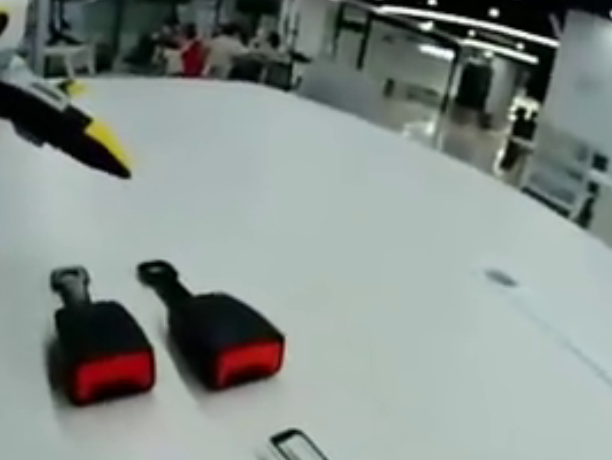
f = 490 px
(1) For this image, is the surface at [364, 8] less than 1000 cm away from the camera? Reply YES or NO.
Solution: YES.
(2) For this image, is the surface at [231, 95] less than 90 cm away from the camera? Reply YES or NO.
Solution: NO.
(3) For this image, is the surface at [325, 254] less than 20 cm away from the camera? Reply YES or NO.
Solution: NO.
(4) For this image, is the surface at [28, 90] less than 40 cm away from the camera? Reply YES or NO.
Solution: YES.
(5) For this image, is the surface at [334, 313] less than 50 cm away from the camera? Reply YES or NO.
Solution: YES.
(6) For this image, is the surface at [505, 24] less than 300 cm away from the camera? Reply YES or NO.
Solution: NO.
